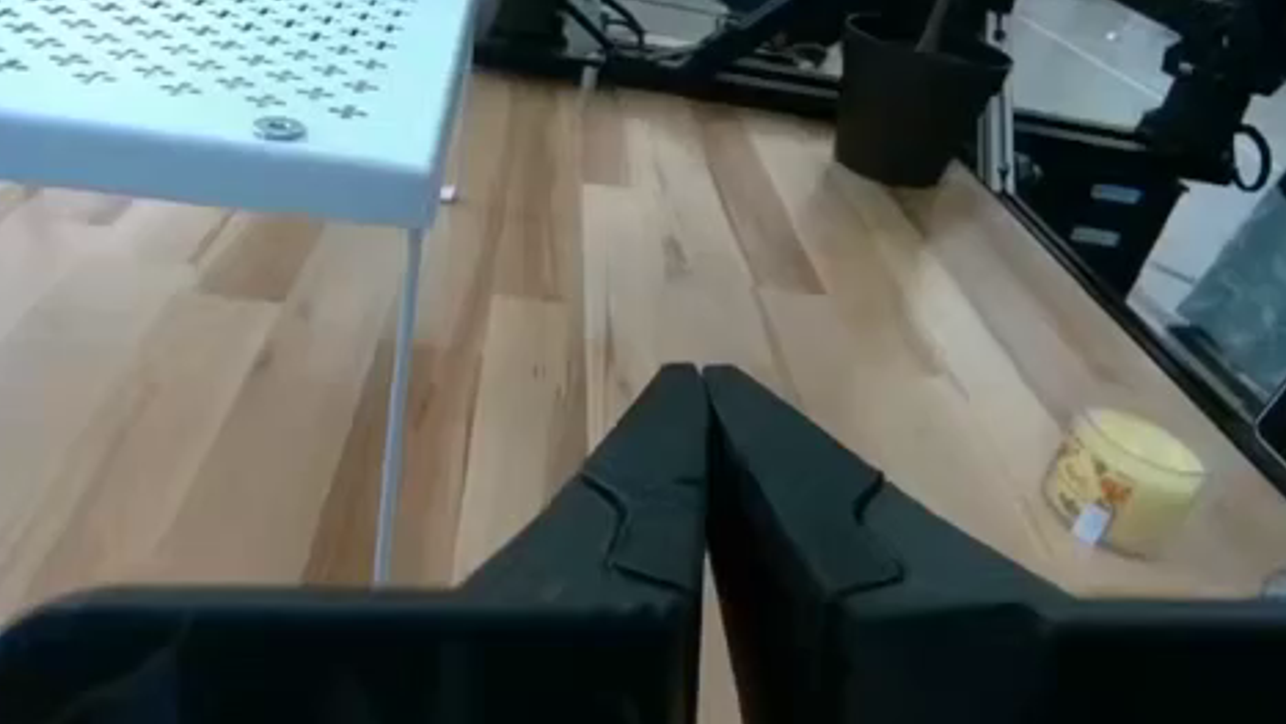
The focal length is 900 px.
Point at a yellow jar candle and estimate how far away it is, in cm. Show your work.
Pixel: (1127, 477)
Opposite edges: (1096, 540), (1150, 426)
Size in the image = √((1150 - 1096)² + (540 - 426)²) = 126 px
Real size ≈ 5.0 cm
Depth = focal length · real size / size in the image = 900 · 5.0 / 126 = 35.7 cm
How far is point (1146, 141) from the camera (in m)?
0.822
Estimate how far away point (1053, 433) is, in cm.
40.6
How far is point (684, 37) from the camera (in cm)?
84.5
